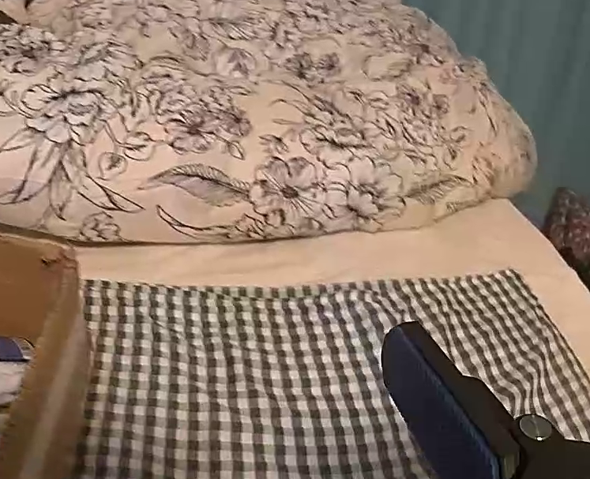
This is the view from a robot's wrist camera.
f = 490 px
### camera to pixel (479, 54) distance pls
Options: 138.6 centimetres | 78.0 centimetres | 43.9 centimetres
138.6 centimetres

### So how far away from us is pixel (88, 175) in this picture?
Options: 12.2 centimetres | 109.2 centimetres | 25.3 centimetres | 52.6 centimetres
52.6 centimetres

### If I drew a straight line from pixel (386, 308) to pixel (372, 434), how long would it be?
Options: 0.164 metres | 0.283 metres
0.164 metres

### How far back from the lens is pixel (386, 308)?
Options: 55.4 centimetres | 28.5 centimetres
55.4 centimetres

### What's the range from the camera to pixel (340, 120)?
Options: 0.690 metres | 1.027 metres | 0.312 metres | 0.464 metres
0.690 metres

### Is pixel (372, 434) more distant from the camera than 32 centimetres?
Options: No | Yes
Yes

